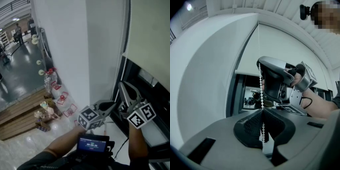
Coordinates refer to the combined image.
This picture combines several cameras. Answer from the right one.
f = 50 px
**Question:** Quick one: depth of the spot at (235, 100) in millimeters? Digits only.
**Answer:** 296

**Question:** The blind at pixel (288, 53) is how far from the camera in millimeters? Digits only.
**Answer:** 372

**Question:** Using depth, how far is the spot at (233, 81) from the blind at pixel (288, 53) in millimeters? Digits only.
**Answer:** 542

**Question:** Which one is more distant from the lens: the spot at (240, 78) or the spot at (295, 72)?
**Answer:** spot at (240, 78)

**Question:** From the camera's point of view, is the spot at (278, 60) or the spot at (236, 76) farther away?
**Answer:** spot at (236, 76)

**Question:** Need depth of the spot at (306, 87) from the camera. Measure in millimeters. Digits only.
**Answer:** 73

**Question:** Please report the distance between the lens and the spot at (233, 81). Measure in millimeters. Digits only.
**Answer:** 293

